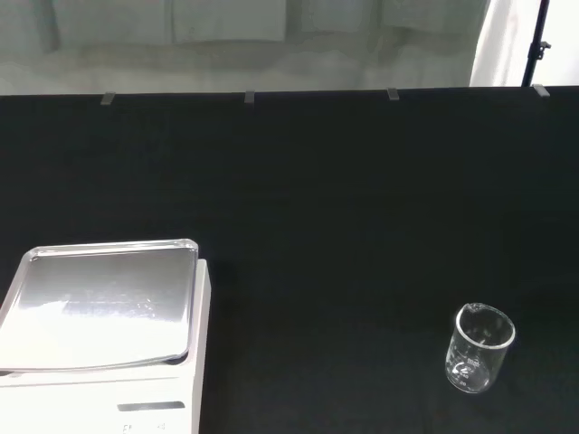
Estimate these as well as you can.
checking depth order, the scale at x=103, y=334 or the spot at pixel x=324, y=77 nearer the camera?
scale at x=103, y=334
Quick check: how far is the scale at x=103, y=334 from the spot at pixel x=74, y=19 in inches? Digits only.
34.9
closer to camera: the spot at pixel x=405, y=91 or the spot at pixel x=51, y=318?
spot at pixel x=51, y=318
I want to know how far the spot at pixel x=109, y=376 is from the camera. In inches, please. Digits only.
20.3
